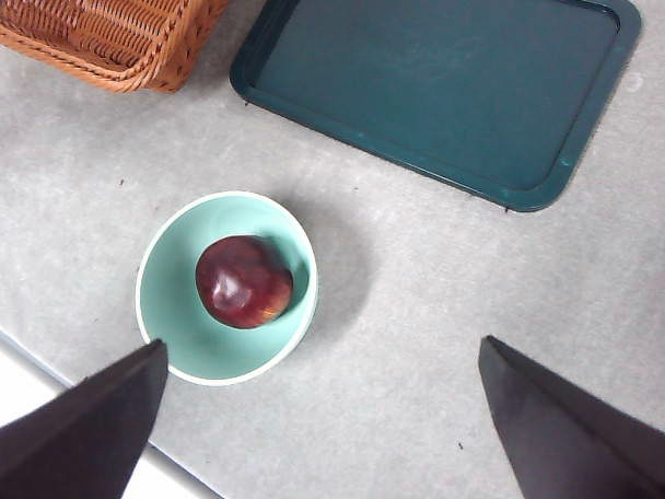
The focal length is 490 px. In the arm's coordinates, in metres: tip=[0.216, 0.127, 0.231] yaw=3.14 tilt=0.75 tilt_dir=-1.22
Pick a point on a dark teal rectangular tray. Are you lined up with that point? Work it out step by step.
Dark teal rectangular tray: at (446, 72)
Where the gripper would land, going straight down: (422, 382)
Error right in the picture ≈ 0.030 m
Error up in the picture ≈ 0.215 m
Picture right, in the arm's axes = (cos(yaw), sin(yaw)) = (cos(3.14), sin(3.14)) = (-1.000, 0.002)
Picture up, in the arm's axes = (-sin(yaw), cos(yaw)) = (-0.002, -1.000)
Move = error right * picture right + error up * picture up = 0.030 * (-1.000, 0.002) + 0.215 * (-0.002, -1.000) = (-0.030, -0.215) m
Goal = tip + move = (0.216, 0.127) + (-0.030, -0.215) = (0.186, -0.088) m
Length of the move = sqrt((-0.030)^2 + (-0.215)^2) = 0.217 m
Lined up (within 0.02 m)? 0.217 >= 0.02, so no
